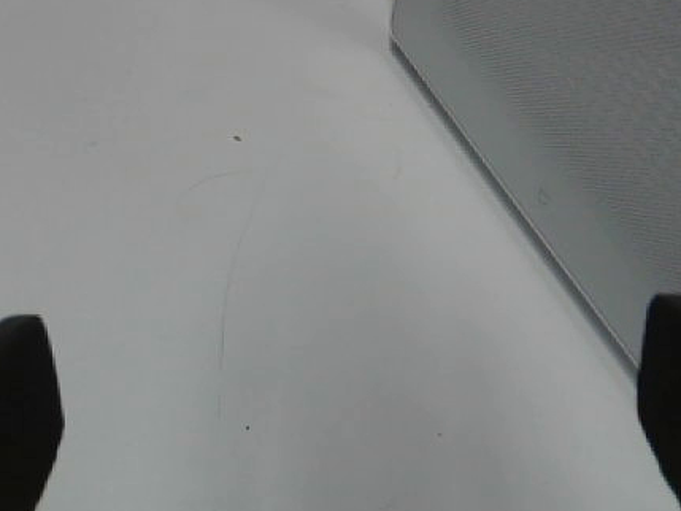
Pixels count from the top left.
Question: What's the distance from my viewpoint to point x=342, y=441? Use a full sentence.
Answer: Point x=342, y=441 lies at roughly 38.0 cm from the camera.

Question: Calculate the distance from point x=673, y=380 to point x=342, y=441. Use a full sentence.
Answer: The 3D distance between point x=673, y=380 and point x=342, y=441 comes to 28.0 cm.

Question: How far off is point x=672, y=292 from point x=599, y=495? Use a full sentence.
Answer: The segment joining point x=599, y=495 and point x=672, y=292 has a length of 10.0 cm.

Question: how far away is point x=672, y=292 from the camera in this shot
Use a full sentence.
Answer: By my estimate, point x=672, y=292 is 36.7 cm from the camera.

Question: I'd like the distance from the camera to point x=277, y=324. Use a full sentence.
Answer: From the lens, point x=277, y=324 is about 41.4 cm away.

